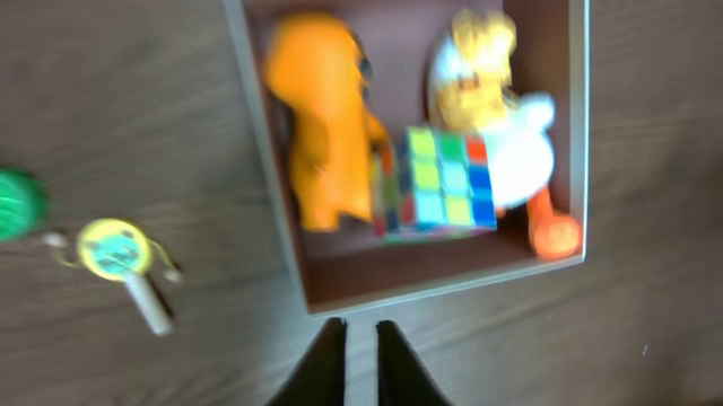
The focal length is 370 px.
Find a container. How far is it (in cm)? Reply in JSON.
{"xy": [353, 272], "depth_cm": 28.1}
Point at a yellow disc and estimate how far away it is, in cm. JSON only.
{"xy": [114, 246], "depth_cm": 28.5}
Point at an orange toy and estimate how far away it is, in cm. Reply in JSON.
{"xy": [318, 68], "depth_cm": 21.9}
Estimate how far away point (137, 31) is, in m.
0.256
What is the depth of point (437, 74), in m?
0.255
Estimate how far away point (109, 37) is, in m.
0.255
